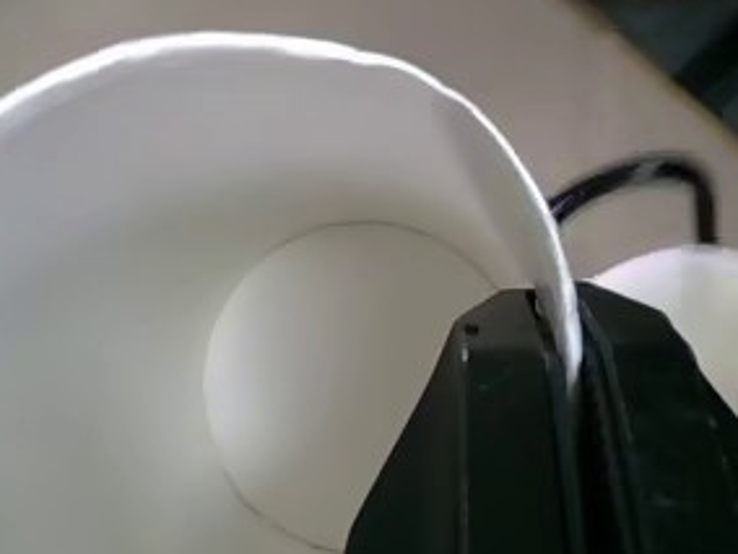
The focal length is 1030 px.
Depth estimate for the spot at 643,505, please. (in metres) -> 0.064 m
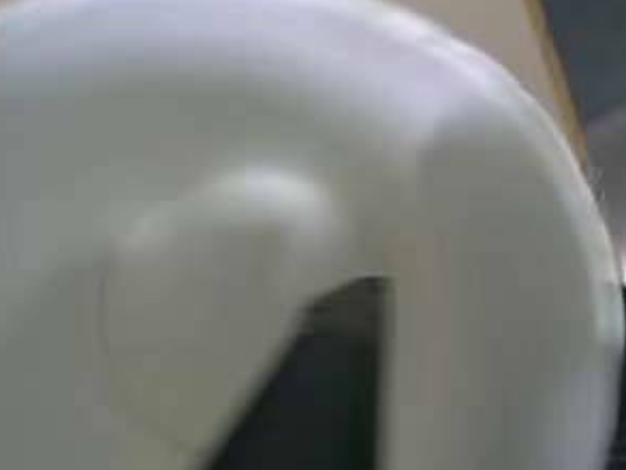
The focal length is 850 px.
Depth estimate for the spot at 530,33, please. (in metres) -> 0.180 m
